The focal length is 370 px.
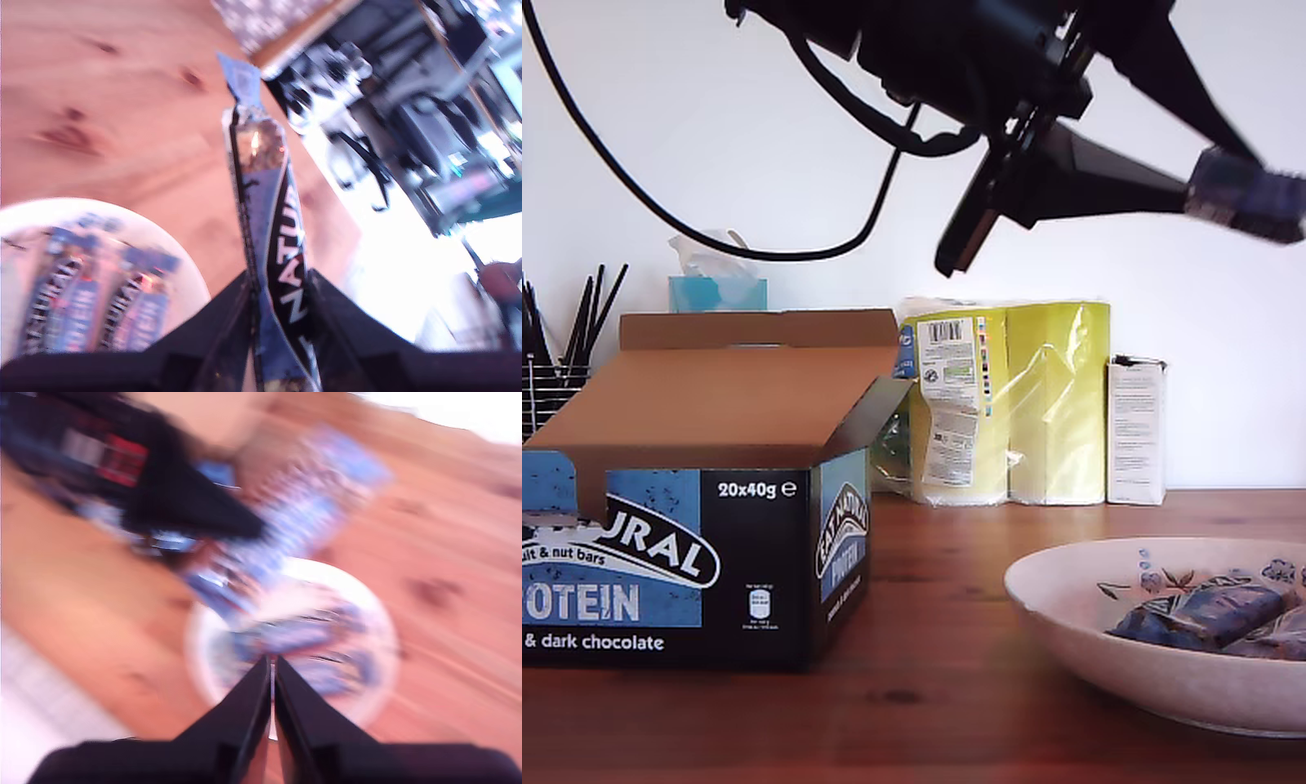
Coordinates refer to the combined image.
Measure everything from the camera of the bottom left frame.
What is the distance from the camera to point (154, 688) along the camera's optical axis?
0.387 metres

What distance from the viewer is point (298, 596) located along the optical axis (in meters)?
0.420

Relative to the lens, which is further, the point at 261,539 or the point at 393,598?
the point at 393,598

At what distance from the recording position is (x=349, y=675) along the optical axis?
1.150 ft

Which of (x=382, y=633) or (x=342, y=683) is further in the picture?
(x=382, y=633)

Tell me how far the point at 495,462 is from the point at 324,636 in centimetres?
38.7

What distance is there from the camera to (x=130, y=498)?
0.174 meters

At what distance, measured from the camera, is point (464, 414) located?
0.561m

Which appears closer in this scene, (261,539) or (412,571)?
(261,539)

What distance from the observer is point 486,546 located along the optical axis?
1.498 feet

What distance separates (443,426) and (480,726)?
0.456 m

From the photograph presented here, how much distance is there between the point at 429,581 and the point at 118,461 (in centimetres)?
37.4

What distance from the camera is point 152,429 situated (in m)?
0.166

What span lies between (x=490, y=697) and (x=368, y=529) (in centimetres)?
23.6

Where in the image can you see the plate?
(203, 637)

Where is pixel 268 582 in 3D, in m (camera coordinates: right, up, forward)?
(0.001, 0.004, 0.208)

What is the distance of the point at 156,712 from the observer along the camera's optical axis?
37.4cm

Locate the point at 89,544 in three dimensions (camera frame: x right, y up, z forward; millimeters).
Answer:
(-236, 61, 494)
